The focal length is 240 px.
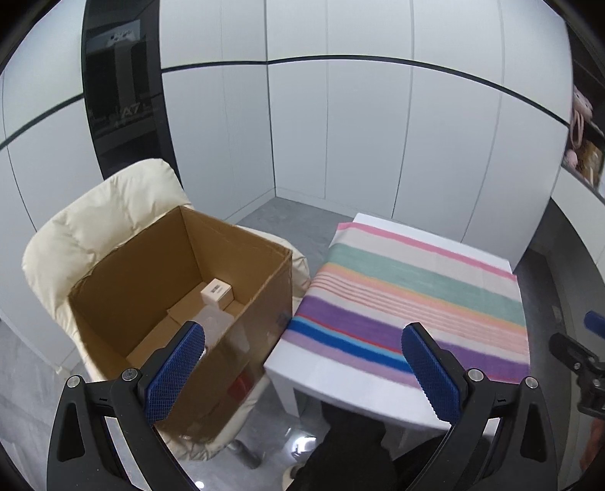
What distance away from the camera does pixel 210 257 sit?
46.8cm

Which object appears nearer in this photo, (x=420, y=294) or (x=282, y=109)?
(x=420, y=294)

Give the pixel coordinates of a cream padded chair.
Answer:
(96, 219)

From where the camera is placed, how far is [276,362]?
0.36 m

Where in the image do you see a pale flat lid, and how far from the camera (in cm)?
[215,323], 42.1 cm

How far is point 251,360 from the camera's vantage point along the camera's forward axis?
314 millimetres

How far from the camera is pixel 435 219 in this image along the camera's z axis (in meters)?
1.21

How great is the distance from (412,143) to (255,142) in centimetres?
95.6

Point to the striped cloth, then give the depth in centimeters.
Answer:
(410, 296), 46.0 centimeters

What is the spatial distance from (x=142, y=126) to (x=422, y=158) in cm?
136.5

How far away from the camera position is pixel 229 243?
40.3 cm

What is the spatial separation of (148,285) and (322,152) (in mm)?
1267

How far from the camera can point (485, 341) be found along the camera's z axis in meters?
0.35

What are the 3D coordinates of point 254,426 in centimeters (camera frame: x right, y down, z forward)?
(-16.0, 59.9, 60.0)

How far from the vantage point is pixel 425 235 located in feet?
2.07

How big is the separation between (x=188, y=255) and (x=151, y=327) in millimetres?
187

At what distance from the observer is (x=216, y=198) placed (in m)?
1.30

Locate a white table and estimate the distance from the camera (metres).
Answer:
[341, 385], 0.325 metres

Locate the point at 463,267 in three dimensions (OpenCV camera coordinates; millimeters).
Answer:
(431, 53, 523)

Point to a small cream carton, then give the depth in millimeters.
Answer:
[216,291], 468 millimeters

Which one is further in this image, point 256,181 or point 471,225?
point 256,181

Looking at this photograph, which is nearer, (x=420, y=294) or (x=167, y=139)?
(x=420, y=294)
